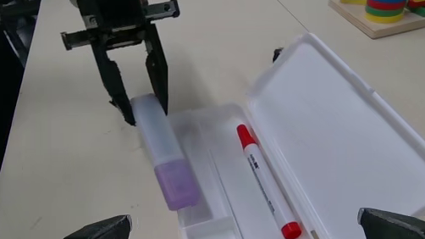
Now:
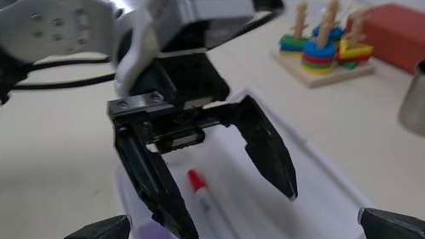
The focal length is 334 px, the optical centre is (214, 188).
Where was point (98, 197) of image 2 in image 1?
[141, 149]
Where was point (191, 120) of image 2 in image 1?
moved
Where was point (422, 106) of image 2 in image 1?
out of view
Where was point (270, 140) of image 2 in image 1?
moved
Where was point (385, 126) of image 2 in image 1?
out of view
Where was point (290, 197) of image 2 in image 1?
moved
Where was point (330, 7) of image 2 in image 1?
out of view
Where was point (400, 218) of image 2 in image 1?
on the gripper
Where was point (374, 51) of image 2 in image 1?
out of view
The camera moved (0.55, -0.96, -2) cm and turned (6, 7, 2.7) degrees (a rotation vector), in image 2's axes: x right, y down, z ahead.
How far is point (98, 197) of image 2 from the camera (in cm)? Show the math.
In image 1: (141, 149)
Lens distortion: small
Corrected for the turn = (141, 149) rotated by (-6, -7, -2.7) degrees = (96, 188)
Shift in y = 188 - 197 = -9 px, too small to triangulate
Depth ≈ 33.9 cm
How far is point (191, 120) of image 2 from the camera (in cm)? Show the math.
In image 1: it moved, so can't triangulate
Depth ≈ 21.9 cm
